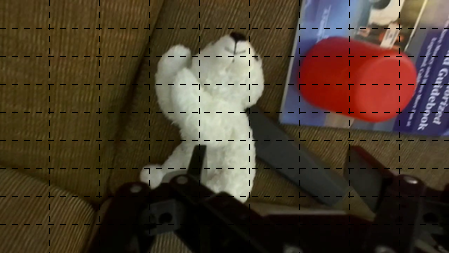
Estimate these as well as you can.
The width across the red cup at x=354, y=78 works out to 6.4 centimetres.
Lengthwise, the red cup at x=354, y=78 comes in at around 10.2 centimetres.
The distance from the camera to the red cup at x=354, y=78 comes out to 20.1 centimetres.
